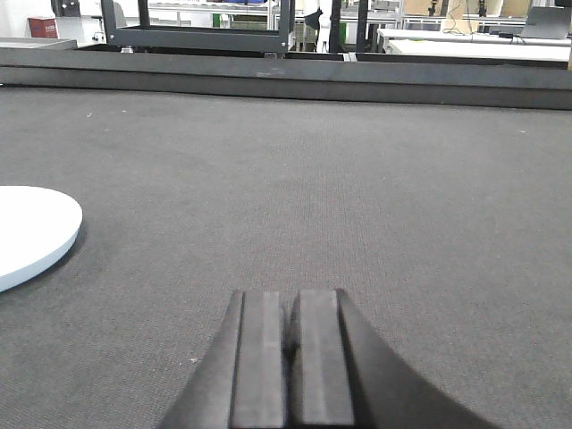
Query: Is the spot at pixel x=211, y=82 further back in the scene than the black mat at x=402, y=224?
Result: yep
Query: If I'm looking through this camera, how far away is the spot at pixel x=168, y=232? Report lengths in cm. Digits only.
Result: 43.6
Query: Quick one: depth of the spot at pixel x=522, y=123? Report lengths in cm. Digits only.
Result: 82.5
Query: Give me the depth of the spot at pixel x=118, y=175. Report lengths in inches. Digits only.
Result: 22.2
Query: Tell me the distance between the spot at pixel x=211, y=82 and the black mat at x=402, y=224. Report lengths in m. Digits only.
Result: 0.717
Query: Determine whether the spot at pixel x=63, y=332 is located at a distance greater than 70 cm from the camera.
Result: nope
